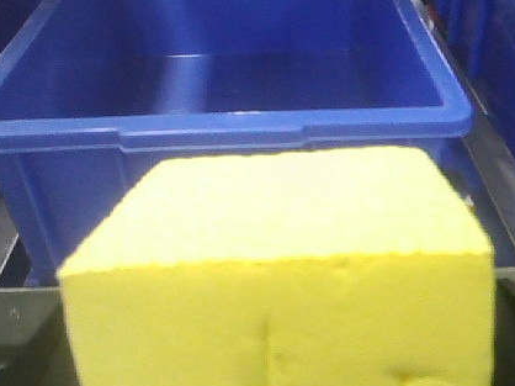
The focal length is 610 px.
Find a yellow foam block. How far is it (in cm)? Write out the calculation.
Location: (281, 313)
Edge pixels: (65, 310), (492, 310)
Span in pixels = 492 − 65 = 427 px
Real span ≈ 5.3 cm
Distance from the camera = focal length × real span ÷ span in pixels = 610 × 5.3 ÷ 427 = 7.6 cm
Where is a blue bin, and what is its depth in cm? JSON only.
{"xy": [223, 41], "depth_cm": 87.4}
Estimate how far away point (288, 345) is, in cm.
7.8
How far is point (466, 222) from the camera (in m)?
0.081
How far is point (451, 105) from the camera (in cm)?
43.7
